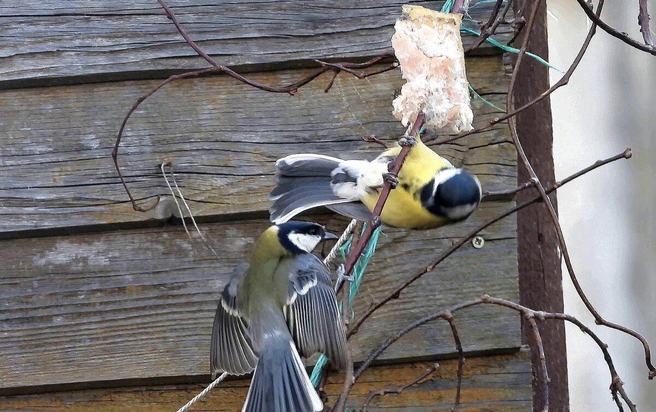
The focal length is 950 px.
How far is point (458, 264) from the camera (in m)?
0.68
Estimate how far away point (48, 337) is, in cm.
68.6
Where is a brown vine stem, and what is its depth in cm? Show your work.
Pixel: (473, 234)
Edge pixels: (347, 334), (628, 147)
Size in pixels = sqrt((628 - 347)^2 + (334 - 147)^2) = 338 px
Physical size: about 20.5 cm
Distance = focal length * physical size / size in pixels = 950 * 20.5 / 338 = 57.6 cm
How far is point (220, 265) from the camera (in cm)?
69.1
